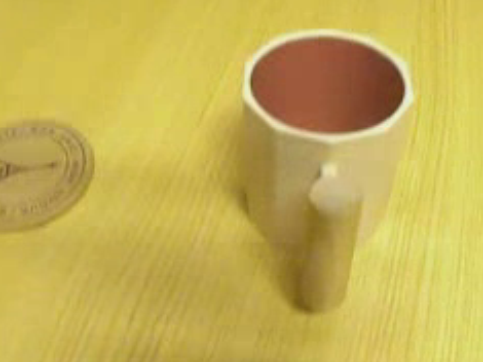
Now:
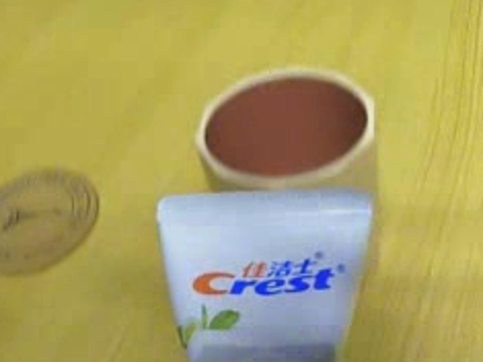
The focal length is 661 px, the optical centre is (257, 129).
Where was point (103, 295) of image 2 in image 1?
[112, 254]
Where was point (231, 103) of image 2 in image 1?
[268, 59]
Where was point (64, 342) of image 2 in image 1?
[77, 298]
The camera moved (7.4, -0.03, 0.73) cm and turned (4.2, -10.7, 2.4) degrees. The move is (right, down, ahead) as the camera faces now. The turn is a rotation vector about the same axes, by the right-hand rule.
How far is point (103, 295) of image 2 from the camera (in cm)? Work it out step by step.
Same point in image 1: (112, 254)
Lens distortion: too large to triangulate
Depth by eye ≈ 34.6 cm
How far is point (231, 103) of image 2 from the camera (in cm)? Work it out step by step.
Same point in image 1: (268, 59)
Lens distortion: too large to triangulate
Depth by eye ≈ 30.8 cm
